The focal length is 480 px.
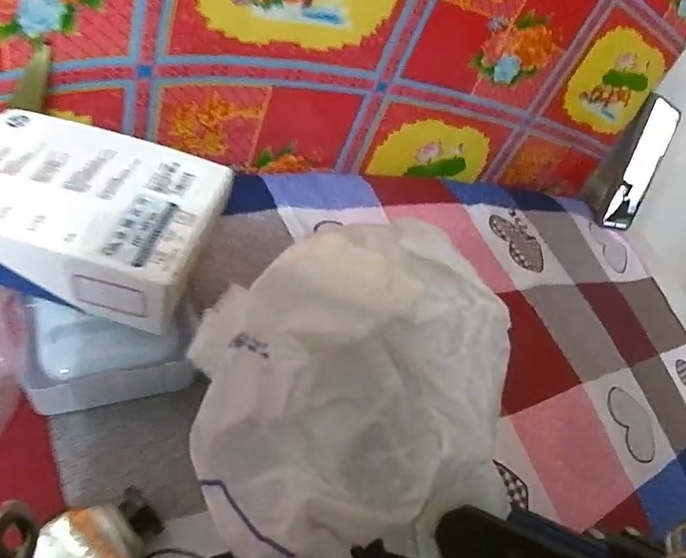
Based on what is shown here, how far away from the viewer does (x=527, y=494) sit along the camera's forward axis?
0.218m

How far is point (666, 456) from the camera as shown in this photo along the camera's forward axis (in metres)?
0.278

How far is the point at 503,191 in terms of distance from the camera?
416 mm

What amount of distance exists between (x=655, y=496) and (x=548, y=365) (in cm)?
12.2

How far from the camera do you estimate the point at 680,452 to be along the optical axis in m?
0.287

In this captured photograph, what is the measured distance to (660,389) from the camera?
31.9cm

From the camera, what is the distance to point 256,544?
0.264 ft

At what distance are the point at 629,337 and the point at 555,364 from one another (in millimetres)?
111

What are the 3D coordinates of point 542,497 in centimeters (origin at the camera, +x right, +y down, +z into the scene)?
(10.8, 10.9, 21.9)

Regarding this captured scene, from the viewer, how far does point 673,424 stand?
0.300 m

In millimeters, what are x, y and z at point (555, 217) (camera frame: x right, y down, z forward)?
(197, -66, 421)

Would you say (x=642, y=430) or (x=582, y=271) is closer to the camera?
(x=642, y=430)

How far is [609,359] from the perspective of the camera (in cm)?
31.5

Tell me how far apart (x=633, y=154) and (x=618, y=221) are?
0.266 ft

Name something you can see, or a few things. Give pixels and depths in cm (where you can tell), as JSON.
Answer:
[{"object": "crumpled white plastic bag", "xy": [357, 391]}, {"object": "clear plastic tray", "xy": [105, 360]}, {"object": "checked heart blanket", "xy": [600, 423]}, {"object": "squeezed tube", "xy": [82, 556], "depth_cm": 13.1}]

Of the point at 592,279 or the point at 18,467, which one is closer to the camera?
the point at 18,467

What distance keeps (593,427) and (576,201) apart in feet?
0.958

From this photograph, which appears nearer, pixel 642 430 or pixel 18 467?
pixel 18 467
